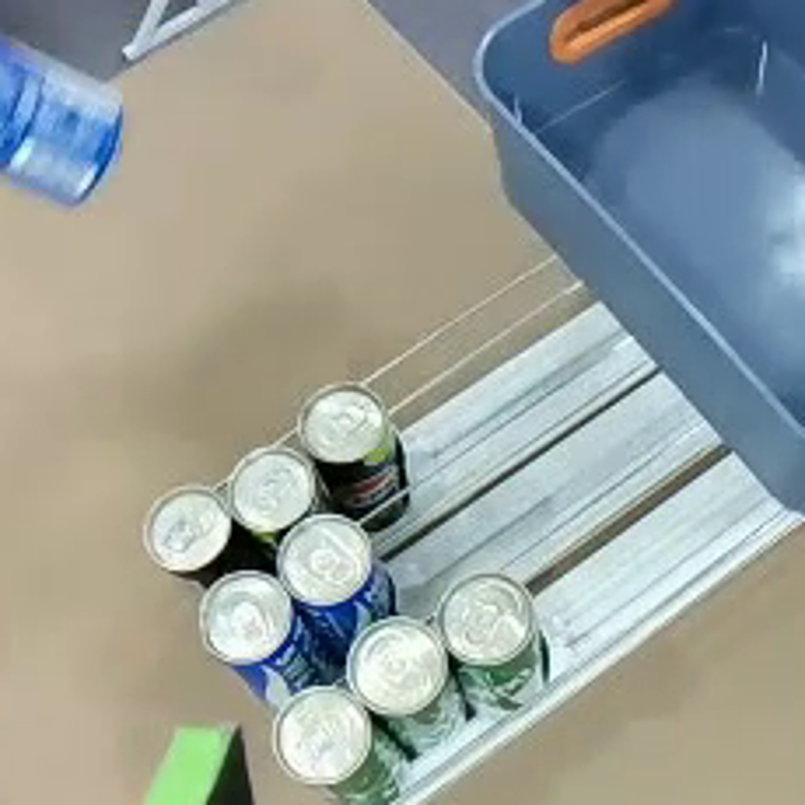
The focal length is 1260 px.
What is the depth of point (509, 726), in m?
0.756
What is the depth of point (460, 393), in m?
0.858
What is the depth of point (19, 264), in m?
0.925
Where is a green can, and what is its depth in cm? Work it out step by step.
Position in the image: (488, 621)
Opposite edges: (453, 657), (540, 628)
Span in pixels = sqrt((540 - 453)^2 + (657 - 628)^2) = 92 px
Physical span: about 4.7 cm
Depth = focal length * physical span / span in pixels = 1260 * 4.7 / 92 = 64.4 cm
